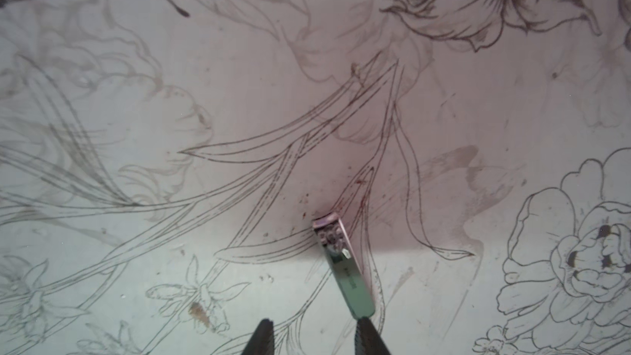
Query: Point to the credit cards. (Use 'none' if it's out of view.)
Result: none
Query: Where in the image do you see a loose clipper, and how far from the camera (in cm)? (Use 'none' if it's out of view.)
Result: 340,265, 11.9 centimeters
